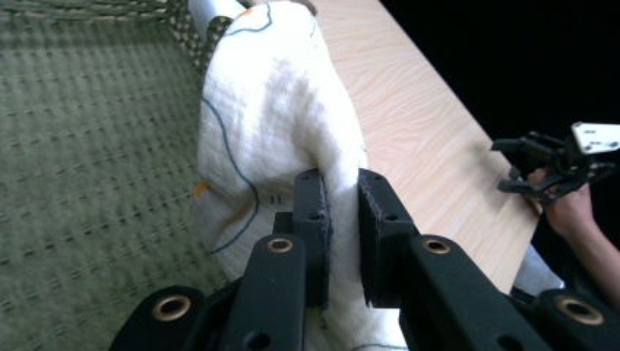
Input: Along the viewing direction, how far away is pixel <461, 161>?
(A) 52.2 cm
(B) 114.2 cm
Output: A
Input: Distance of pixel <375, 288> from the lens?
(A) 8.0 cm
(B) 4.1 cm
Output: A
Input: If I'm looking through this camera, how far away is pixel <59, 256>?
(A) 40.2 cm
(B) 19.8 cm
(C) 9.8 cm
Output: B
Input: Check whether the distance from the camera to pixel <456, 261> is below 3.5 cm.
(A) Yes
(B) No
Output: B
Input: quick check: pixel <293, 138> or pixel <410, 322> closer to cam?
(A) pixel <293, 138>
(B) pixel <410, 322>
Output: B
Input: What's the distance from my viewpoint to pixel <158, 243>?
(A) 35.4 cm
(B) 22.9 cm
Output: B
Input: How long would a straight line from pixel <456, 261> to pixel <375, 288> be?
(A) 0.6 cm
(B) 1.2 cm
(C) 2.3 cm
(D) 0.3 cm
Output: C
